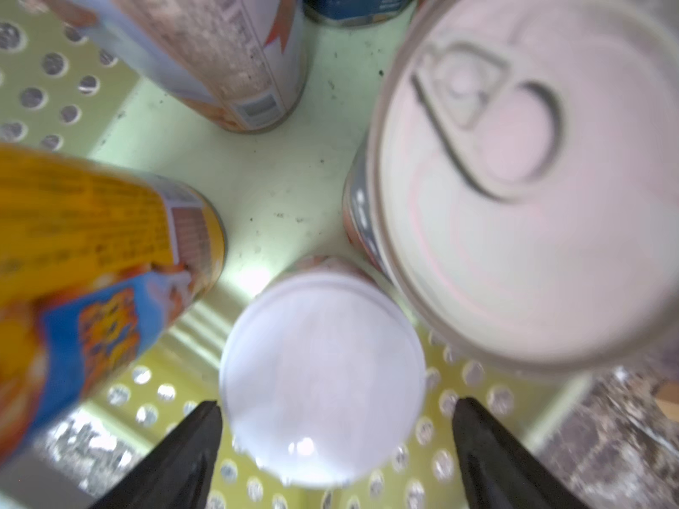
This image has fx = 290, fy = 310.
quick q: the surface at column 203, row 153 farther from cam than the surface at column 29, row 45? yes
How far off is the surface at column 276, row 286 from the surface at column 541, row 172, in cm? 7.1
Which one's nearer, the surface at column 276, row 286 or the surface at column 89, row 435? surface at column 276, row 286
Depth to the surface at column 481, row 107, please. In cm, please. 5.4
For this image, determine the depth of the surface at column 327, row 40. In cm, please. 14.9
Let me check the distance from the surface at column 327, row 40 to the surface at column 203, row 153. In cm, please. 8.5
